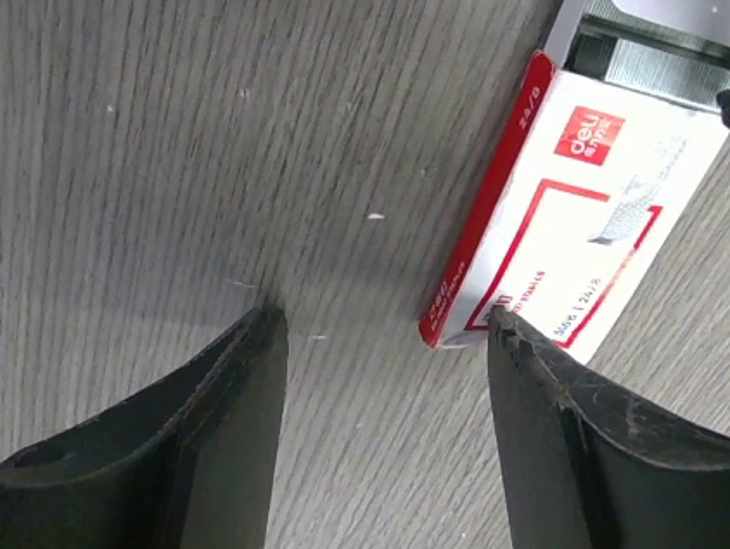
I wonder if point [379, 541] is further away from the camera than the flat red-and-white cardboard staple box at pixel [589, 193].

Yes.

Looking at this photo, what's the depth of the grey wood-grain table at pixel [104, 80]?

0.117m.

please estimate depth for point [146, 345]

0.154m.

